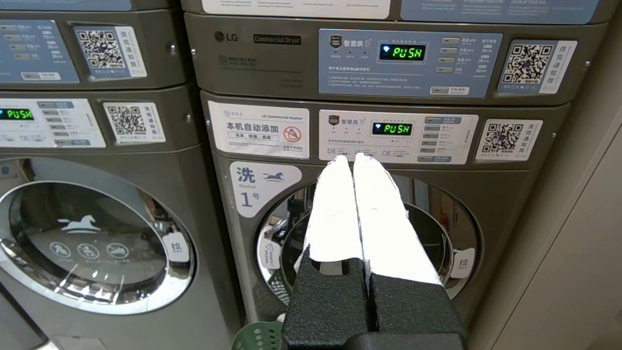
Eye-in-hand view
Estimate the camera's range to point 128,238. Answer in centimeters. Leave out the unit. 88.4
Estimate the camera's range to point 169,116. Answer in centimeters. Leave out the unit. 68.6
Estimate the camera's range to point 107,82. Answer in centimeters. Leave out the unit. 63.9
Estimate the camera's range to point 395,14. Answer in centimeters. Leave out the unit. 51.0
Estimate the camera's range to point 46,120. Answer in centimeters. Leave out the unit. 68.1
